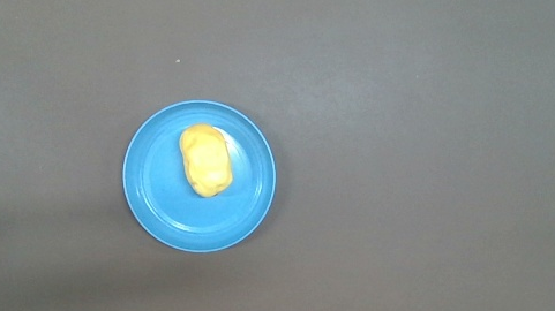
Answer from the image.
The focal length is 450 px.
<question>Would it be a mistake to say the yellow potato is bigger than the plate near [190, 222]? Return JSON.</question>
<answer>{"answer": "yes"}</answer>
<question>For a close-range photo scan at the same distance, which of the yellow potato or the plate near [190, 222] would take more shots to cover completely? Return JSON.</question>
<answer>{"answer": "the plate"}</answer>
